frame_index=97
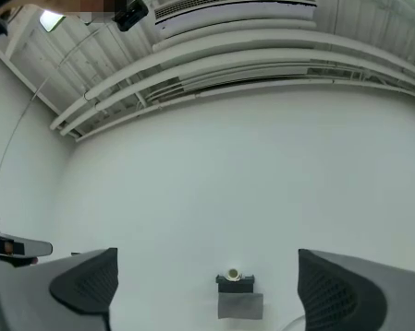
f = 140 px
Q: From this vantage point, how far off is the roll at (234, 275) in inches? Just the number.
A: 18.2
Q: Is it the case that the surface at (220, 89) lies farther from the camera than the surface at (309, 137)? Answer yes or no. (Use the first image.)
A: Yes.
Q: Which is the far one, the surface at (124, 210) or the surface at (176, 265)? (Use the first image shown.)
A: surface at (124, 210)
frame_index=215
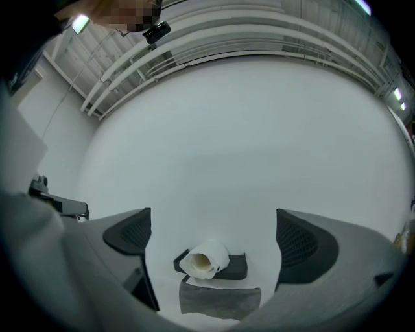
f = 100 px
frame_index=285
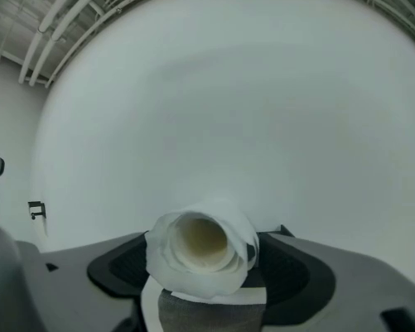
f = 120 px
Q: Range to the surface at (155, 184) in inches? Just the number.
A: 8.4
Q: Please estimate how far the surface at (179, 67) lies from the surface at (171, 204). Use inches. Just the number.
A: 11.6
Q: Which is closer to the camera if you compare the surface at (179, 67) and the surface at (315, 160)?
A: surface at (315, 160)
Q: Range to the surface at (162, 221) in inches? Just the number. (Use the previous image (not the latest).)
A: 11.7
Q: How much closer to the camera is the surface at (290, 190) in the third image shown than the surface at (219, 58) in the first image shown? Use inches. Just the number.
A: 31.8
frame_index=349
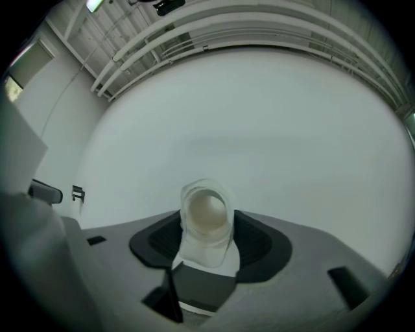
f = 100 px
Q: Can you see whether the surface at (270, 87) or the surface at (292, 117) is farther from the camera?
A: surface at (270, 87)
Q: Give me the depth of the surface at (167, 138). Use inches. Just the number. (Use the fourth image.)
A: 13.3
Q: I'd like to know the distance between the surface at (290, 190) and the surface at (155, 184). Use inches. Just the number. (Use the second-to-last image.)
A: 8.8
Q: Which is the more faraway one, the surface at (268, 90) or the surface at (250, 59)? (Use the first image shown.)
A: surface at (268, 90)
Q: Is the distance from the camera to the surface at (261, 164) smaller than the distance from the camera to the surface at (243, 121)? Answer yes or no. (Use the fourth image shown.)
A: Yes.
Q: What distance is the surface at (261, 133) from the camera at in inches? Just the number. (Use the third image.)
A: 7.3
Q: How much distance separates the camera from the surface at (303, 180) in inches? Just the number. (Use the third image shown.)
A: 6.4
